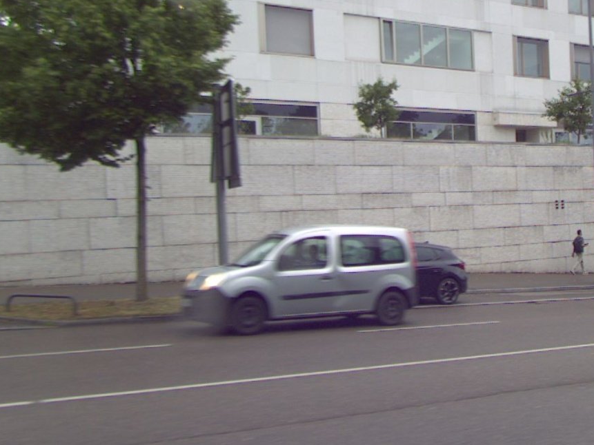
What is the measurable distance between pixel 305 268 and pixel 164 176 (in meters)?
10.5

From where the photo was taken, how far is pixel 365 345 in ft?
30.8

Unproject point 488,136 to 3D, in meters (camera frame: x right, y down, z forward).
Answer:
(9.23, -4.02, 31.71)

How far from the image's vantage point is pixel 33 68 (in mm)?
11880

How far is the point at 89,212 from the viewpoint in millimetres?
20327

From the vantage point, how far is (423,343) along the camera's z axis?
31.4 ft

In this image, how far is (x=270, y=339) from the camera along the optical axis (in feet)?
33.4

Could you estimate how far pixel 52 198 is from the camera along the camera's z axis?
1998 cm

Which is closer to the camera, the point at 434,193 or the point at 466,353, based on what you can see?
the point at 466,353

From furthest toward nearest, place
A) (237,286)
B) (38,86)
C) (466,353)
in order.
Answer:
(38,86), (237,286), (466,353)

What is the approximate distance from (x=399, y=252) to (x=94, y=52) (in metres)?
6.74

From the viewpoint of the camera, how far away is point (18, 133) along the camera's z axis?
1342cm

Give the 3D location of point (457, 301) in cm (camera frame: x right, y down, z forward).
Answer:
(387, 184, 1601)

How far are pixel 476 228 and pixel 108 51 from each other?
16626 millimetres

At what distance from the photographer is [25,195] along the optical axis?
19.7 metres

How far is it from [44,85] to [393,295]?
6.97m

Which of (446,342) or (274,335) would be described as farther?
(274,335)

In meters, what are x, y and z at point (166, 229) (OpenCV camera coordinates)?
(-3.80, 0.20, 21.14)

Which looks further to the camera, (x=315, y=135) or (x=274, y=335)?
(x=315, y=135)

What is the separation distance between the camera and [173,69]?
1312 centimetres

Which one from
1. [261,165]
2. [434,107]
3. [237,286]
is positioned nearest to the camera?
[237,286]

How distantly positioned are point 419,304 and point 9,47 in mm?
8653

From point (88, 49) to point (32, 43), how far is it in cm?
199
